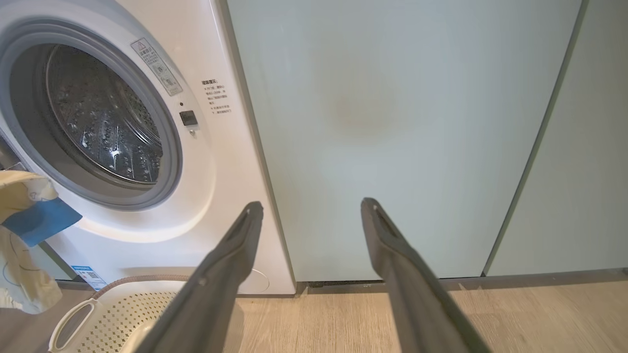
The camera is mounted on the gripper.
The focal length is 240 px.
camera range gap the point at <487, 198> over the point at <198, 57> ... 99 mm.
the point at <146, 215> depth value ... 491 mm.
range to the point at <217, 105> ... 331 mm.
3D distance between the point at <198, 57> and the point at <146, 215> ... 361 mm.
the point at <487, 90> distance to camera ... 304 mm.
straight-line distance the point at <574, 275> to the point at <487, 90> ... 585 mm.
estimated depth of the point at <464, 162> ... 361 mm.
